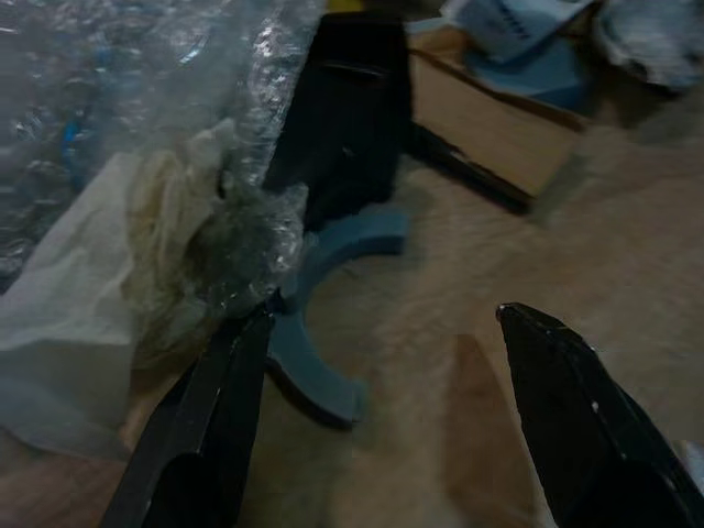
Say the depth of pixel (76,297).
2.7 inches.
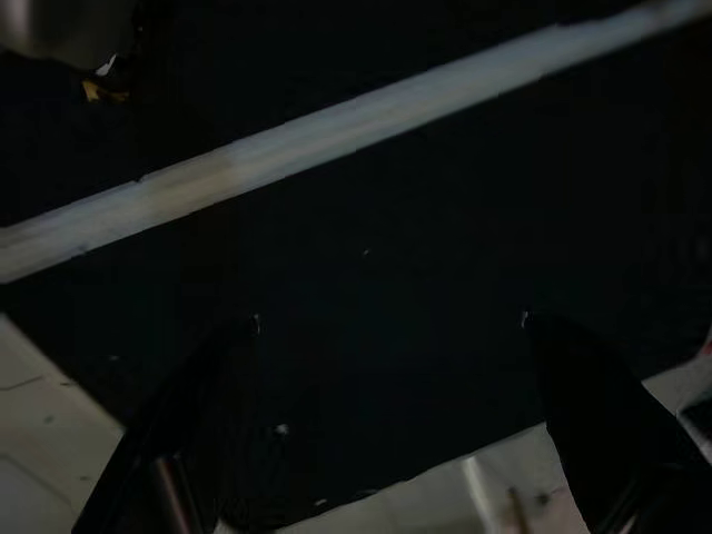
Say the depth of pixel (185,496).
2.7 inches.
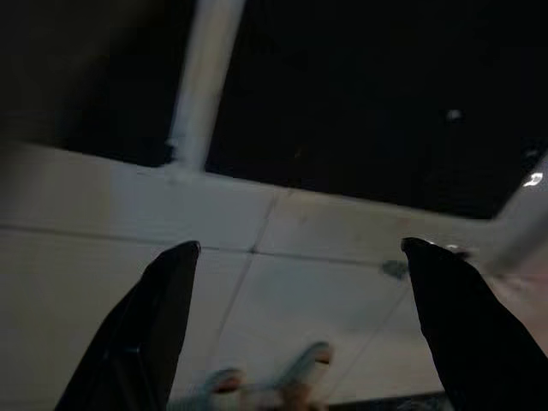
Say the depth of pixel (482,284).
3.3 inches.
